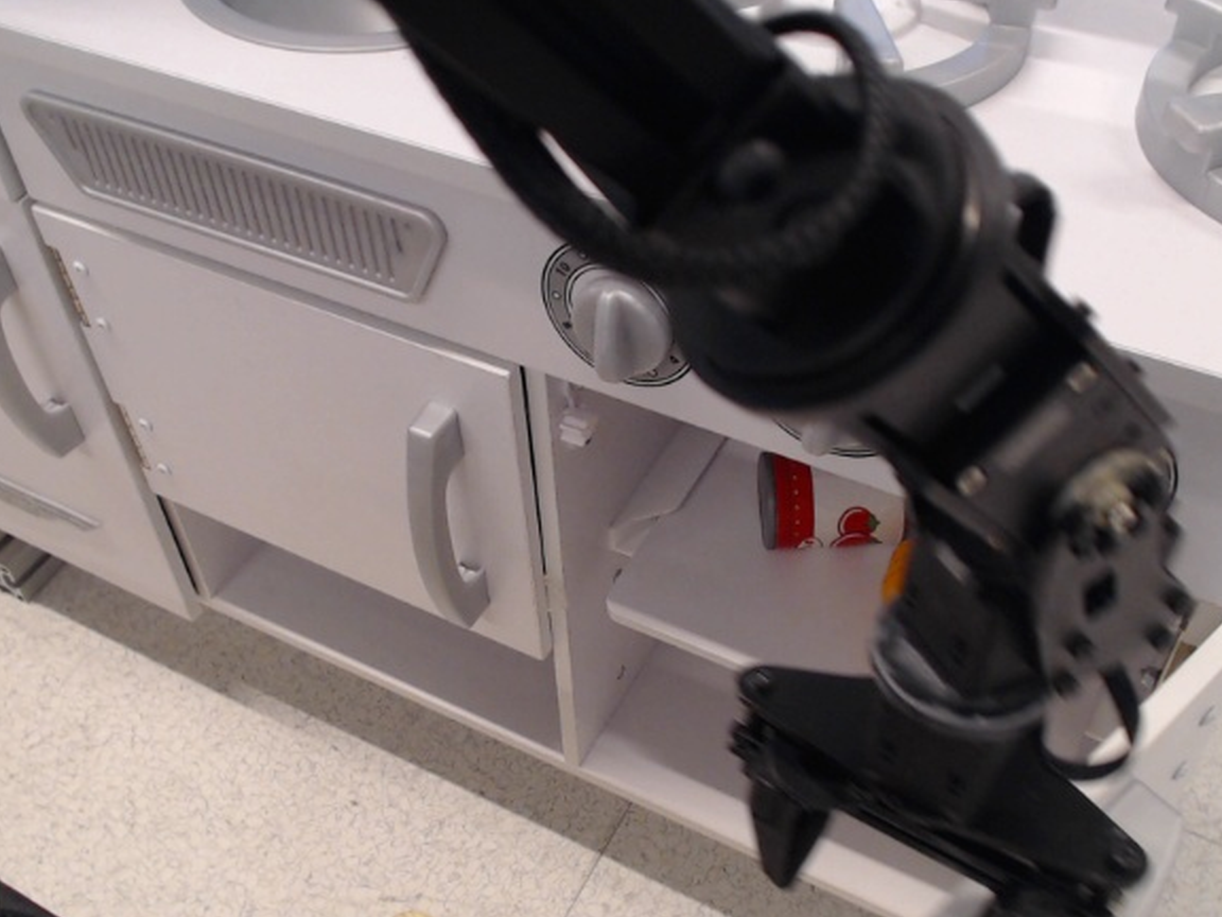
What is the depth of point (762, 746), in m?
0.328
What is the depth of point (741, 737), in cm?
33.6
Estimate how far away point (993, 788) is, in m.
0.303
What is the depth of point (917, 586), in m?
0.265
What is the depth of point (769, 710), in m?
0.319
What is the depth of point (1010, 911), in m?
0.300
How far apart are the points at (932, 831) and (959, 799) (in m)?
0.028
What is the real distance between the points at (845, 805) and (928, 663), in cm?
7.3
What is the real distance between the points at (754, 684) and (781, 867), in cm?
5.8
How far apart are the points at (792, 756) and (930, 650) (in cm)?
7.0
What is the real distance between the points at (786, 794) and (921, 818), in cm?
3.7
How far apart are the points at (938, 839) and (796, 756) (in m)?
0.039
